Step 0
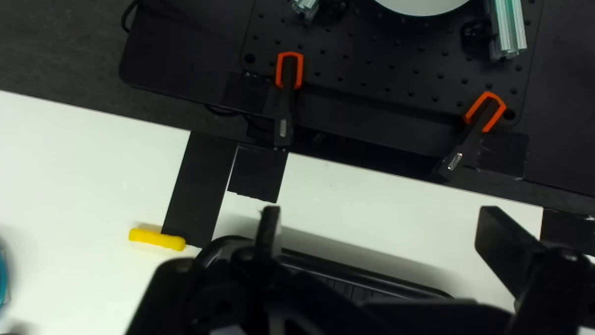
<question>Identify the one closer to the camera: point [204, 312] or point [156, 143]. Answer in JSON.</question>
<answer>{"value": "point [204, 312]"}</answer>
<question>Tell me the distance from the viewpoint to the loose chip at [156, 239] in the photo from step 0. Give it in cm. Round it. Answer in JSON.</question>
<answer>{"value_cm": 36}</answer>
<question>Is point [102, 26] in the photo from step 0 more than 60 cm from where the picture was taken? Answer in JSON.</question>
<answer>{"value": true}</answer>
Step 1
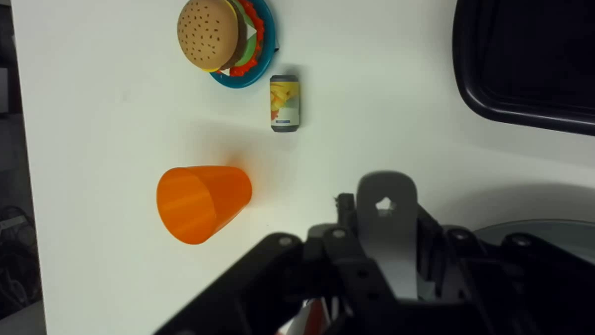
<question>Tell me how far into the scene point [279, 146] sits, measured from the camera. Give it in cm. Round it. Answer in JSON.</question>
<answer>{"value_cm": 41}</answer>
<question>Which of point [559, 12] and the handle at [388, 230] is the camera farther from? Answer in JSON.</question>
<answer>{"value": "point [559, 12]"}</answer>
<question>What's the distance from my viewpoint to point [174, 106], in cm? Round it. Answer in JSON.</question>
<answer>{"value_cm": 47}</answer>
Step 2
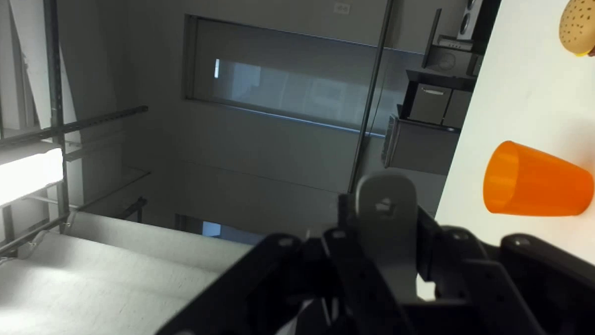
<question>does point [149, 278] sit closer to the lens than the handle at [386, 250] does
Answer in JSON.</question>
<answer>{"value": false}</answer>
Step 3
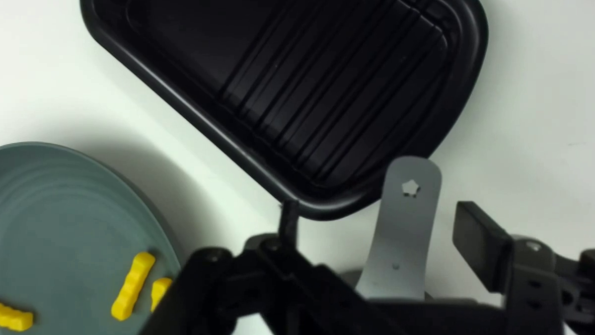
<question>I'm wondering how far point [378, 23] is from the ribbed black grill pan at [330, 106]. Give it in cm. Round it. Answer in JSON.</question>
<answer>{"value_cm": 6}</answer>
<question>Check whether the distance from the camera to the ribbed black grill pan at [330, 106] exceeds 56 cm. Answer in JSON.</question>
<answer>{"value": false}</answer>
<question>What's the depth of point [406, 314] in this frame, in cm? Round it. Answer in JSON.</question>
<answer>{"value_cm": 9}</answer>
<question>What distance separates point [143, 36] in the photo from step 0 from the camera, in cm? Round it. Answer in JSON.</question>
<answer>{"value_cm": 44}</answer>
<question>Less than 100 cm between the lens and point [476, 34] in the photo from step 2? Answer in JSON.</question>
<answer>{"value": false}</answer>
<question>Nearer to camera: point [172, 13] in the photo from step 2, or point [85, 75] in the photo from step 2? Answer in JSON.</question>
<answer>{"value": "point [85, 75] in the photo from step 2"}</answer>
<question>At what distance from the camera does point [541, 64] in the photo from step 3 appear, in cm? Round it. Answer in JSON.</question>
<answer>{"value_cm": 21}</answer>
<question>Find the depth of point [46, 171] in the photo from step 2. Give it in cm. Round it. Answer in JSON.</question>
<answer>{"value_cm": 207}</answer>
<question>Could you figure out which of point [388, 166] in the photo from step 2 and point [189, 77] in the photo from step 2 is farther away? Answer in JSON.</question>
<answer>{"value": "point [189, 77] in the photo from step 2"}</answer>
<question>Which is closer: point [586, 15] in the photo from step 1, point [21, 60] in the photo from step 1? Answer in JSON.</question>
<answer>{"value": "point [586, 15] in the photo from step 1"}</answer>
